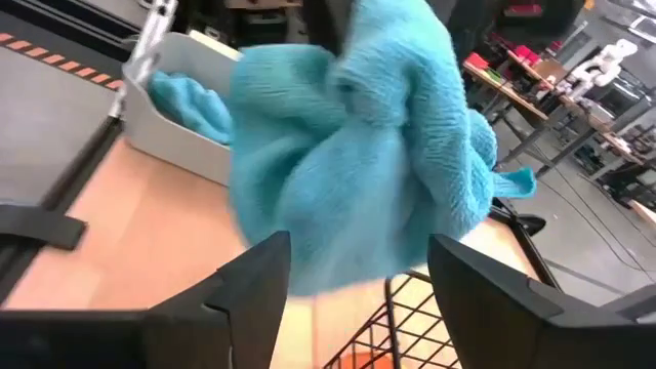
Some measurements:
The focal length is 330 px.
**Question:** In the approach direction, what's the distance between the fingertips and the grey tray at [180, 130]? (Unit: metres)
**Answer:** Close to 0.223 metres.

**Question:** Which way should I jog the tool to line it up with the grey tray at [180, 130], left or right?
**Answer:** For the grey tray at [180, 130], it's left.

